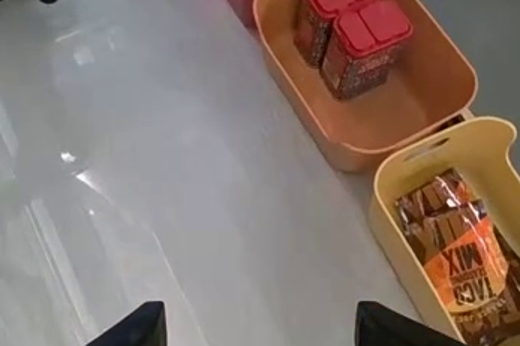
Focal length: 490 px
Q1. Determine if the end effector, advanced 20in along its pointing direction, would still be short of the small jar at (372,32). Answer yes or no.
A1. no

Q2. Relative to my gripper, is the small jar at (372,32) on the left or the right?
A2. The answer is right.

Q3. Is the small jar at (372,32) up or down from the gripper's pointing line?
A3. The gripper should go up.

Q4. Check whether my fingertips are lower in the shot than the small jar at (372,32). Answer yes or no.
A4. Yes.

